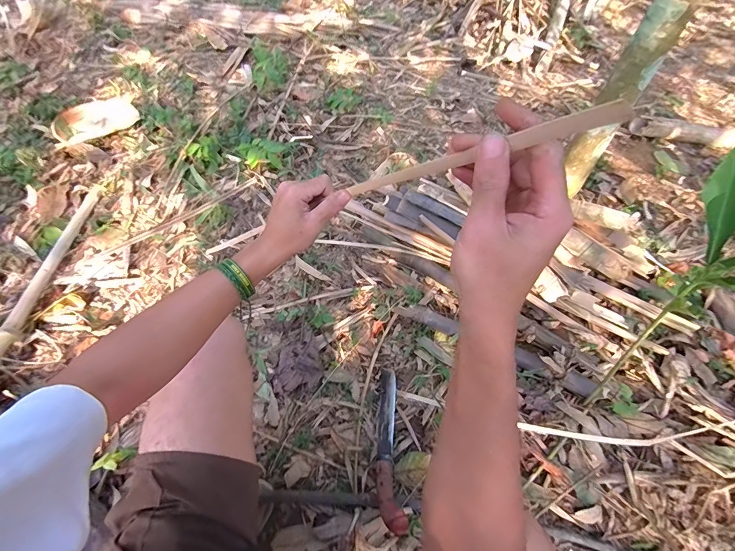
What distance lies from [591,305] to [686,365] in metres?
0.266

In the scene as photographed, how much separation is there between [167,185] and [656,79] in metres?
2.384

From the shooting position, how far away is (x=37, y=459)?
26.1cm

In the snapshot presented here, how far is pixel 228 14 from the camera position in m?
2.003

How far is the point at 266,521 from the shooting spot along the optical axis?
0.729 meters

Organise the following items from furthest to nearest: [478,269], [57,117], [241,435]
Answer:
[57,117]
[241,435]
[478,269]

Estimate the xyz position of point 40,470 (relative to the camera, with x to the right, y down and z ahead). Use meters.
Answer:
(-0.235, 0.140, 0.260)

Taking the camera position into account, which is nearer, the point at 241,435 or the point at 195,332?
the point at 195,332

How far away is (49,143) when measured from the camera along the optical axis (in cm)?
131.9

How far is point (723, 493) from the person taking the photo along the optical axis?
791 millimetres

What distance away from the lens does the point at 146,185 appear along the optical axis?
3.994 ft

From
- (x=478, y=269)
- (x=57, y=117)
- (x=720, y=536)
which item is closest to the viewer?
(x=478, y=269)

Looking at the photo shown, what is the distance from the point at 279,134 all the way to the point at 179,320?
1.165 metres

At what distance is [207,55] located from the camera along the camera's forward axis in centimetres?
171.6

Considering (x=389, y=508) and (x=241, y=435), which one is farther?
(x=389, y=508)

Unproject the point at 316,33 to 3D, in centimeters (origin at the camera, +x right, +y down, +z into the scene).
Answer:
(-25.7, -120.9, 181.8)

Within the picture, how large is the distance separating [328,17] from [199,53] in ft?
2.393

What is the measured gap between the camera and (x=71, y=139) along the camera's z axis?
1.277 meters

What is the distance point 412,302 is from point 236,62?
1.439 m

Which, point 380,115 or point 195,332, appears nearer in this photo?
point 195,332

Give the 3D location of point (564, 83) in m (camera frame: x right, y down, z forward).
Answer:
(0.962, -0.936, 1.776)

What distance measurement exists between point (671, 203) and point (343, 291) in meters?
1.247

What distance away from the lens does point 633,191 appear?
1325 millimetres
